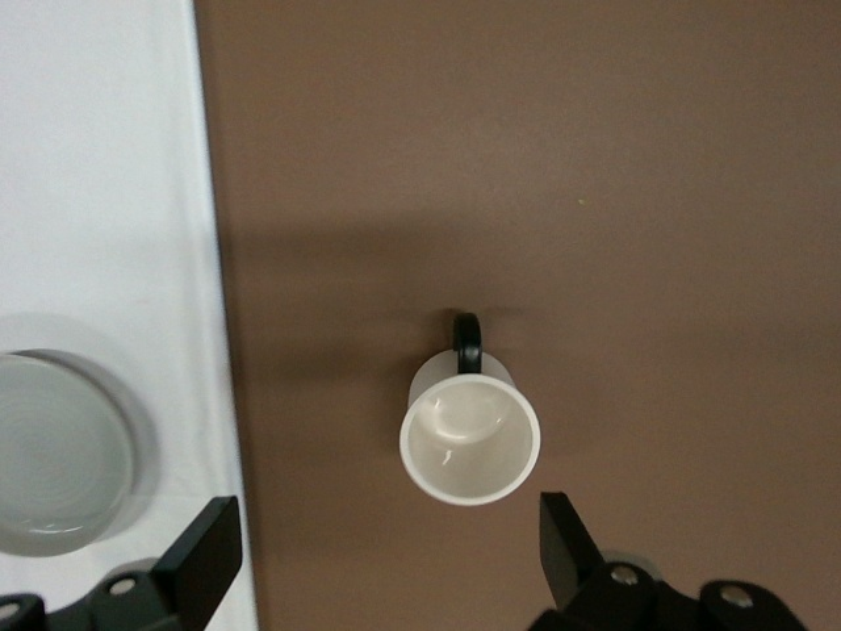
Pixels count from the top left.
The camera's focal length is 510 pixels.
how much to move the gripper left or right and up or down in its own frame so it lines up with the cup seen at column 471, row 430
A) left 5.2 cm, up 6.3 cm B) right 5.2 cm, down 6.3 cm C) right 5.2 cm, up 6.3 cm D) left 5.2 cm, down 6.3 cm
B
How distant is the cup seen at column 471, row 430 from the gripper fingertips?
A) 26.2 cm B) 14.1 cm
A
